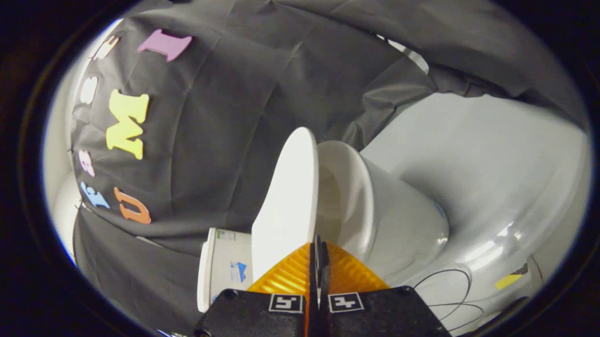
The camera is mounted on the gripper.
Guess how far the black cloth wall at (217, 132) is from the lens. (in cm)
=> 85.4 cm
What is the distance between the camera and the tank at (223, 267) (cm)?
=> 43.6 cm
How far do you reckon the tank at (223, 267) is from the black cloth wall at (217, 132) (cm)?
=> 70.3 cm
